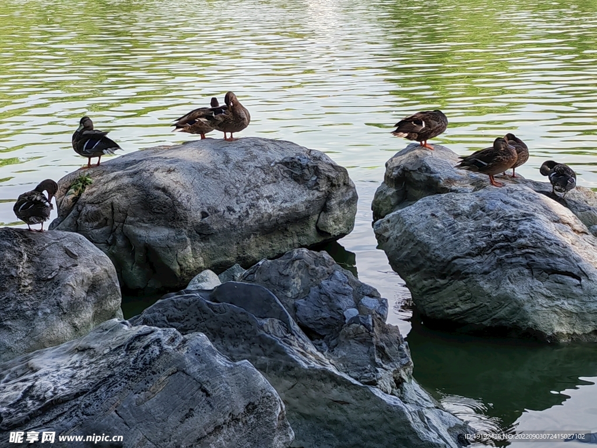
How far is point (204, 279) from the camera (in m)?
8.117
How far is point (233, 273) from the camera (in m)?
8.977
